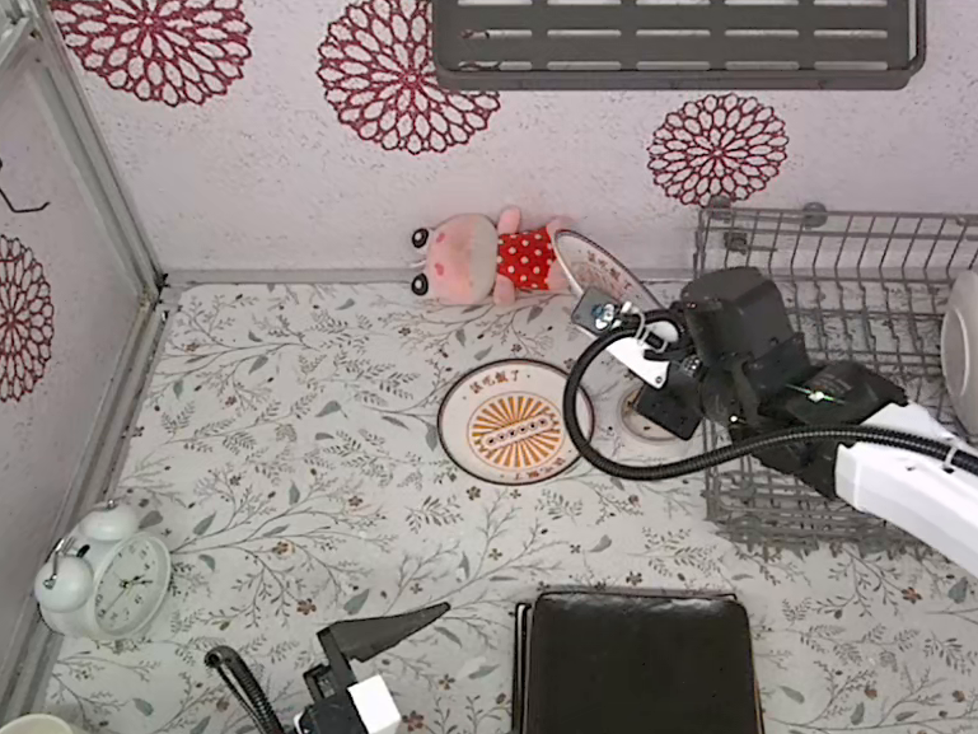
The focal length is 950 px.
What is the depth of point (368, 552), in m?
0.987
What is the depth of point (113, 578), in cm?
87.1
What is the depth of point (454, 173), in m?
1.160
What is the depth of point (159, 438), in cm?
108.0
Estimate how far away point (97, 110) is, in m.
1.080
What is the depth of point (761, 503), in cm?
101.6
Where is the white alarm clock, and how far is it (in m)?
(112, 579), 0.872 m
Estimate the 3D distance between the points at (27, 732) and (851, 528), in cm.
78.8
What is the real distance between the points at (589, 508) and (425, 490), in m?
0.181
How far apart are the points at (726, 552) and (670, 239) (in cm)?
42.5
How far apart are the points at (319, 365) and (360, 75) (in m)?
0.342
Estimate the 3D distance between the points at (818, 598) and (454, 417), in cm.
43.7
